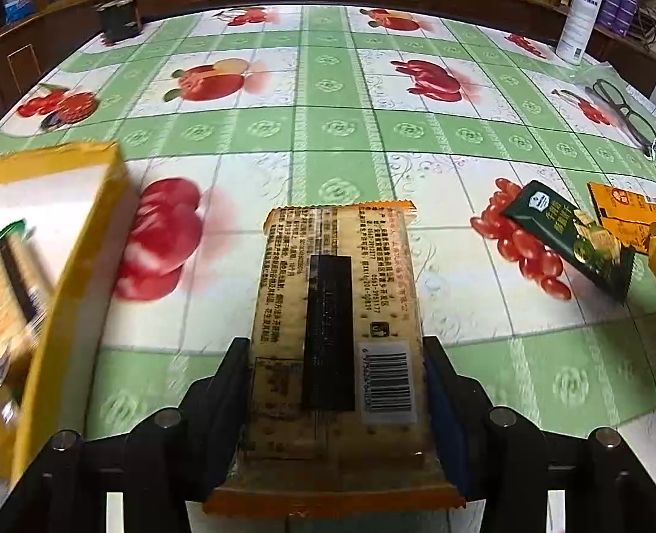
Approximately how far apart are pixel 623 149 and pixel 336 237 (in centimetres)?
35.3

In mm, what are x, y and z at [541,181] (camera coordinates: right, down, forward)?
(155, -60, 234)

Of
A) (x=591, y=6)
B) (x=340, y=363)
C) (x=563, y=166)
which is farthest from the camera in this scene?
(x=591, y=6)

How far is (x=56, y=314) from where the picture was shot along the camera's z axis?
107 mm

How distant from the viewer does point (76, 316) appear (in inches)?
4.86

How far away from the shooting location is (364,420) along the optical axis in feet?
0.315

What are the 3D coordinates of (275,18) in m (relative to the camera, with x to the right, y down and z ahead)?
(-0.071, -0.322, 0.407)

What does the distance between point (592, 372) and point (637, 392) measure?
0.036 metres

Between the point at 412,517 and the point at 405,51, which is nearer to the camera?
the point at 412,517

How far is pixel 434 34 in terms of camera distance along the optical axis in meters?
0.402

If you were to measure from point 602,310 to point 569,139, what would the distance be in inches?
7.49

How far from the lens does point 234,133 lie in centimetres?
24.4

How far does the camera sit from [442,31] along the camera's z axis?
0.411 m

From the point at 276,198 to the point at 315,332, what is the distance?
11.3 centimetres

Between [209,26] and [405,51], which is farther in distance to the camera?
[209,26]

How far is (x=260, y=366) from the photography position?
107 millimetres

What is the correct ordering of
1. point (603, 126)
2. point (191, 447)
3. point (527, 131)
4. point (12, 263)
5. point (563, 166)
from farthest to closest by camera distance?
point (603, 126), point (527, 131), point (563, 166), point (12, 263), point (191, 447)

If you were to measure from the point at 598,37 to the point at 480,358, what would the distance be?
143.6 centimetres

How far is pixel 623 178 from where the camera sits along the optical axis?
0.250 m

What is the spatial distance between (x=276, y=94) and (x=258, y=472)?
10.82 inches

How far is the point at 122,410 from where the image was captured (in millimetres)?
132

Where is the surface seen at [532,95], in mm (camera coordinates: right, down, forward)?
(217, -179, 323)
